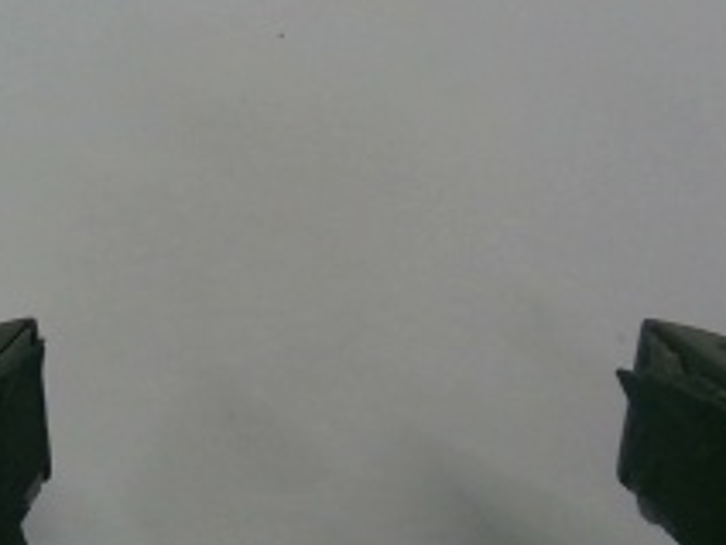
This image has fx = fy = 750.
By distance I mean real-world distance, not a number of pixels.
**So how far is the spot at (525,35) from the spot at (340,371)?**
4.0 inches

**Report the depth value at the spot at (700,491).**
3.3 inches

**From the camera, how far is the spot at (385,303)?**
5.7 inches

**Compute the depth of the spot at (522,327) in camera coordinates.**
5.9 inches

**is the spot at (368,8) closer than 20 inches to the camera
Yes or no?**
yes

